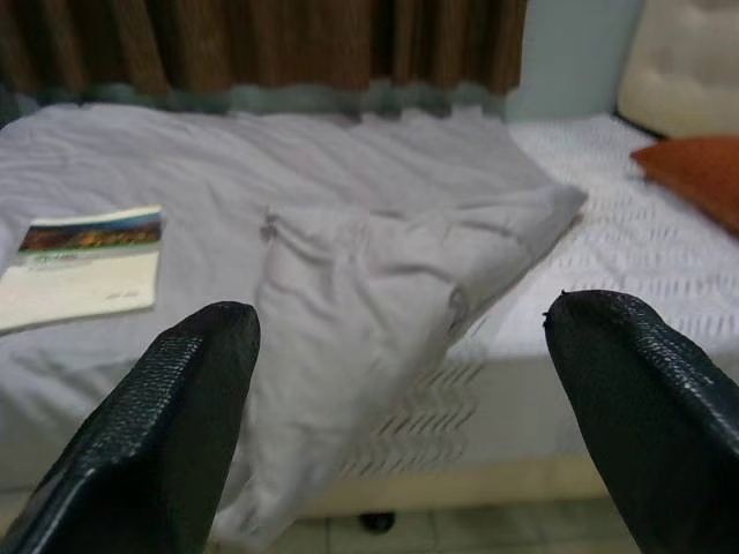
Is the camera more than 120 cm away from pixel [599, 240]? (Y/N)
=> N
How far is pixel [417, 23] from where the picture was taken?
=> approximately 115 cm
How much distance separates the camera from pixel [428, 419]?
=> approximately 61 cm
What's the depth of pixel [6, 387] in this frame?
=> approximately 50 cm
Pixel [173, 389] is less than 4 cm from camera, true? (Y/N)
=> N
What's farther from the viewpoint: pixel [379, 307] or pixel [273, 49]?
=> pixel [273, 49]
